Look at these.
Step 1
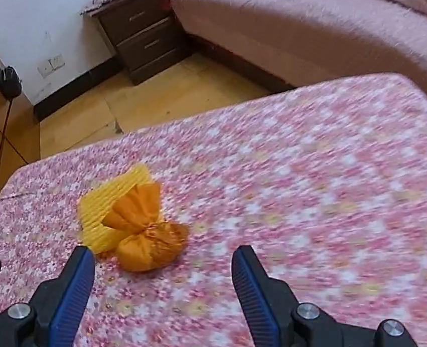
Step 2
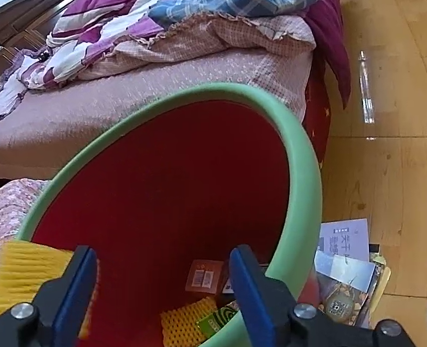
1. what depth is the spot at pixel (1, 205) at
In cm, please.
35.2 cm
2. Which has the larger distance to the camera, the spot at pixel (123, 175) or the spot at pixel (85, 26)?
the spot at pixel (85, 26)
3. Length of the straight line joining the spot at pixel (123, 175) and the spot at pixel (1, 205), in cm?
20.8 cm
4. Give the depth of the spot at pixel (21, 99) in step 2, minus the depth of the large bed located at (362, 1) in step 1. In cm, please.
78.9 cm
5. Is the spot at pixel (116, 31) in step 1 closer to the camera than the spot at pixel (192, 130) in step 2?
no
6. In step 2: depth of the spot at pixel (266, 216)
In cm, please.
33.2 cm
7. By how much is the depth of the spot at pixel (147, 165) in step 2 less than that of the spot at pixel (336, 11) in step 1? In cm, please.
41.8 cm
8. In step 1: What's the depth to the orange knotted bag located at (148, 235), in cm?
22.9 cm
